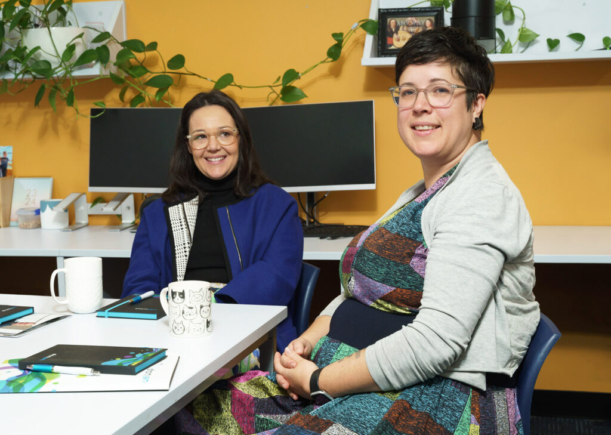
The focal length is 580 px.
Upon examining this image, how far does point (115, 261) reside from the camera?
109 inches

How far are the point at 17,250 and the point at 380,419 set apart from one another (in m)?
1.67

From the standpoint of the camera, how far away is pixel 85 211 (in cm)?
288

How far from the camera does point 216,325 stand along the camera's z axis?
45.6 inches

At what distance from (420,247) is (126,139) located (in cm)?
191

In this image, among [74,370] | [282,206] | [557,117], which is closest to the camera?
[74,370]

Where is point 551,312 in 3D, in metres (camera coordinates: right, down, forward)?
(1.06, 0.41, 2.49)

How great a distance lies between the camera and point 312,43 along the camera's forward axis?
2617 millimetres

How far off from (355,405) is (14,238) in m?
1.91

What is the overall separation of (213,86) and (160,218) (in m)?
1.08

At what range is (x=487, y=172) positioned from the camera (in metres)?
1.07

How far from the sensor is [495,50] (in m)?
2.34

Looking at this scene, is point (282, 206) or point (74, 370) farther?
point (282, 206)

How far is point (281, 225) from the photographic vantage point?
5.81 ft

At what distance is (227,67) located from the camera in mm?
2723

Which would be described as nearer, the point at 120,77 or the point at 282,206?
the point at 282,206

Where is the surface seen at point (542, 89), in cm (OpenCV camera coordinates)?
(100, -54, 244)

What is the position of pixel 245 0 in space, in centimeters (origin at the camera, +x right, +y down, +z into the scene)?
(-28, -101, 268)

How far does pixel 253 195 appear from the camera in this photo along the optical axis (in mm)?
1853

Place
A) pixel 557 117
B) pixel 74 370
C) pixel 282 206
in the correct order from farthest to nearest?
pixel 557 117
pixel 282 206
pixel 74 370

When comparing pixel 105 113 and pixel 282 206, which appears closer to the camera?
pixel 282 206

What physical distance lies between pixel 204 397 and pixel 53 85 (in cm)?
226

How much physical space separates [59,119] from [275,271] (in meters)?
1.85
